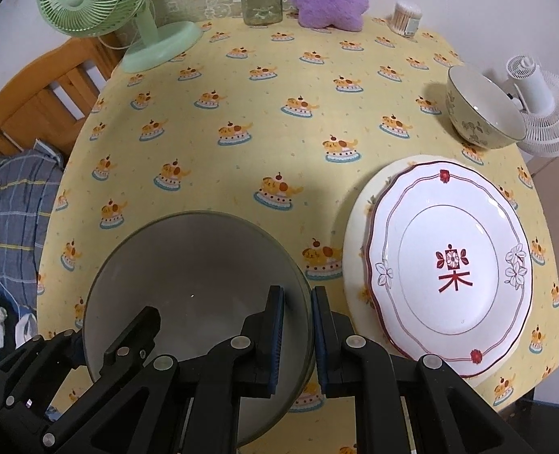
Input: At what distance from the camera does the point at [213, 145] appear?
Output: 0.254 m
Input: Say the depth of the point at [483, 321].
Output: 0.148 m
Input: Distance of the point at [341, 248] from the lens?
Output: 0.209 m
Input: which is nearer, the point at [262, 389] or the point at [340, 280]
Output: the point at [262, 389]
Input: What's the camera depth reading for the point at [244, 213]?
Output: 0.225 m
Input: So how far away from us is the point at [461, 100] in this picture?
Output: 0.189 m
Input: What is the distance between the point at [262, 389] and the point at [461, 100], measured point to point?
Output: 0.301 m
